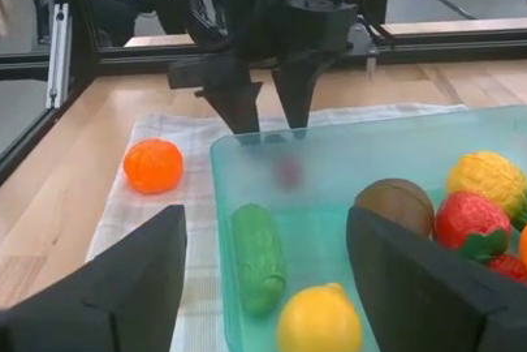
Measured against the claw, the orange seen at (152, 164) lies left.
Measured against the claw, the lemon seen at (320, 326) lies right.
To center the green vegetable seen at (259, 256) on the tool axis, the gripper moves 9 mm to the right and 95 mm down.
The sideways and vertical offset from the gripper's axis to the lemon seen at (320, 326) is 35 mm to the right and 93 mm down.
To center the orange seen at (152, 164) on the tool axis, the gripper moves 75 mm to the left and 75 mm down.
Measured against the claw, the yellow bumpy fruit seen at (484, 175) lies right.
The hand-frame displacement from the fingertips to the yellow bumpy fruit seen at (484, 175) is 169 mm to the right, 58 mm down and 176 mm forward.
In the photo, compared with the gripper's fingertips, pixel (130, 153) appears higher.
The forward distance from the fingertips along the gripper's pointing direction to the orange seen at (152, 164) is 242 mm.
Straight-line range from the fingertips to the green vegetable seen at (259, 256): 163 mm.
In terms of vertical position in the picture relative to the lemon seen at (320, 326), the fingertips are further up.
